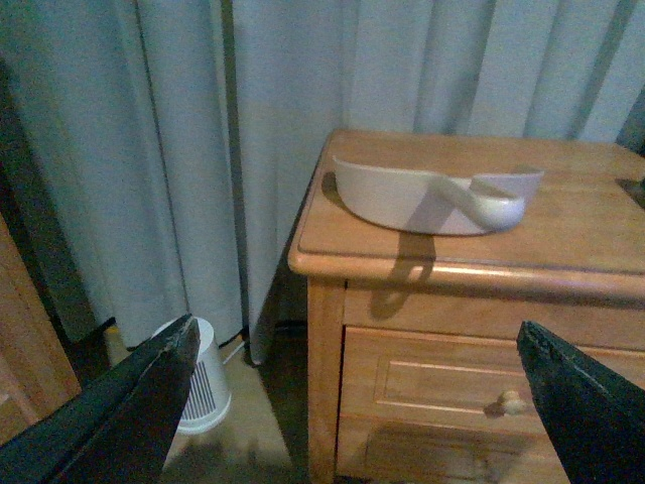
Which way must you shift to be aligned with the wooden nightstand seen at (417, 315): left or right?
right
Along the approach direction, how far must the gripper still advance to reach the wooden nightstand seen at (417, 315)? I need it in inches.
approximately 8.7 inches
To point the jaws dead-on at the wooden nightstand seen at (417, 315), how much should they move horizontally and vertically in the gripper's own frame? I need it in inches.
right by 3.2 inches, down by 7.0 inches
